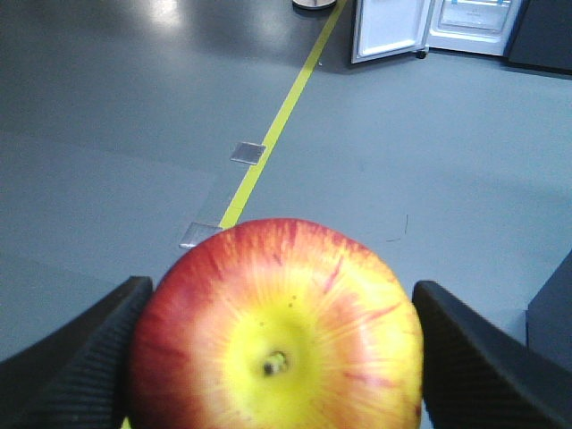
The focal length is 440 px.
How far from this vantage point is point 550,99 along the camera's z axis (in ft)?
6.294

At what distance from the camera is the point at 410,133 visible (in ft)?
5.978

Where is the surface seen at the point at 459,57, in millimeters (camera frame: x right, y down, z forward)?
(855, -694, 2168)

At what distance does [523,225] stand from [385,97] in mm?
818

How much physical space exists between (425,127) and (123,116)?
132.6cm

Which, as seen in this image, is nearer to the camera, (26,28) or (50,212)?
(50,212)

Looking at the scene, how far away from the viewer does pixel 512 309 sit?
4.233 feet

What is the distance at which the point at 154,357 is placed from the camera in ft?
0.329

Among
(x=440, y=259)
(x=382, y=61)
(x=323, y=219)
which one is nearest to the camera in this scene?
(x=440, y=259)

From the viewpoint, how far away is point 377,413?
9.5cm

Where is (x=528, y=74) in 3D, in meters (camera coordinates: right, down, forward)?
(1.122, -0.576, 2.044)

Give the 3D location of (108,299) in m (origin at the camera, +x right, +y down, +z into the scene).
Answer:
(-0.045, 0.026, 0.113)

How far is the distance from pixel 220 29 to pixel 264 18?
267 mm

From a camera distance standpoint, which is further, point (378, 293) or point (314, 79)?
point (314, 79)

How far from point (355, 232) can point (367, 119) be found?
24.27 inches

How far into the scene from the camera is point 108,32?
2.542m

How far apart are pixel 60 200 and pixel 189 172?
19.24 inches

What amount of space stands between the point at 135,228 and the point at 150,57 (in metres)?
1.155

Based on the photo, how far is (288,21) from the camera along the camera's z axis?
2510 mm

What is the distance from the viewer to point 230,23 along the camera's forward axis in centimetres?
253.2

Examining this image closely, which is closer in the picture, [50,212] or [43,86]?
[50,212]

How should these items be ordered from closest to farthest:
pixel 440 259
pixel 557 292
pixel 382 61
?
pixel 557 292 → pixel 440 259 → pixel 382 61

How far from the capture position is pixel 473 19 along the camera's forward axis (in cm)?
209.9
